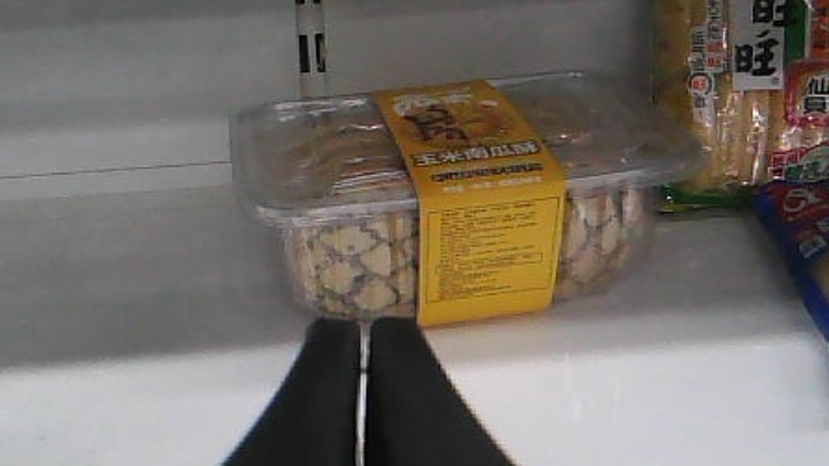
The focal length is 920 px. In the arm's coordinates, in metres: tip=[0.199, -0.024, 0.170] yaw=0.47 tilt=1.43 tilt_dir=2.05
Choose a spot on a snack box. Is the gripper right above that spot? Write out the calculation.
Snack box: pixel (318, 166)
Where the gripper would land: below the image
Gap right in the image: about -0.030 m
Gap up in the image: about 0.335 m
Image right, in the arm's axes = (cos(yaw), sin(yaw)) = (cos(0.47), sin(0.47)) = (0.892, 0.453)
Image up, in the arm's axes = (-sin(yaw), cos(yaw)) = (-0.453, 0.892)
Move = gap right * image right + gap up * image up = -0.030 * (0.892, 0.453) + 0.335 * (-0.453, 0.892) = (-0.179, 0.285) m
New position = tip + move = (0.199, -0.024) + (-0.179, 0.285) = (0.020, 0.261) m
Length of the move = sqrt((-0.179)^2 + 0.285^2) = 0.337 m
Lined up (within 0.02 m)? 0.337 >= 0.02, so no
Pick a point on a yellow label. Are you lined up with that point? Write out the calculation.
Yellow label: pixel (487, 177)
Where the gripper would land: below the image
Gap right in the image: about 0.056 m
Gap up in the image: about 0.297 m
Image right, in the arm's axes = (cos(yaw), sin(yaw)) = (cos(0.47), sin(0.47)) = (0.892, 0.453)
Image up, in the arm's axes = (-sin(yaw), cos(yaw)) = (-0.453, 0.892)
Move = gap right * image right + gap up * image up = 0.056 * (0.892, 0.453) + 0.297 * (-0.453, 0.892) = (-0.085, 0.290) m
New position = tip + move = (0.199, -0.024) + (-0.085, 0.290) = (0.114, 0.266) m
Length of the move = sqrt((-0.085)^2 + 0.290^2) = 0.302 m
Lined up (within 0.02 m)? 0.302 >= 0.02, so no
